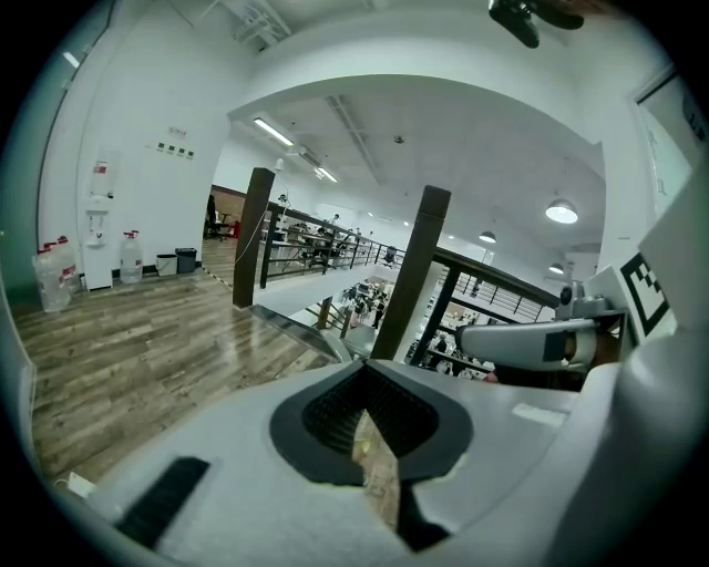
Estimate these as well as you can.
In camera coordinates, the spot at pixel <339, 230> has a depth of 3.01 m.
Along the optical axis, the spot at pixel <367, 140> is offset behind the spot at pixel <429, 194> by 2.83 m.
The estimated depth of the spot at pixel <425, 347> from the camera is 0.96 m.
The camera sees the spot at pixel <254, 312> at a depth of 1.45 m.
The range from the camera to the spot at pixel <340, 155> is 4.70 m.
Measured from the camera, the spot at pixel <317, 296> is 2.79 m away.
